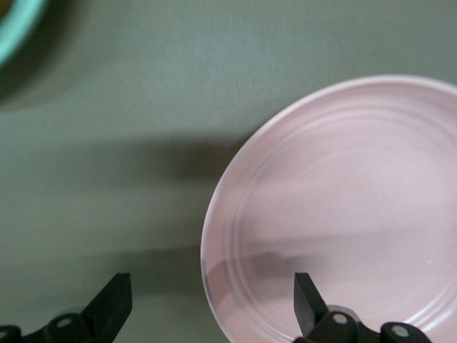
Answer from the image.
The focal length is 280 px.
Check whether the light blue plate at (21, 19) sits less than 40 centimetres away from the jaw tips. Answer yes or no.
Answer: Yes
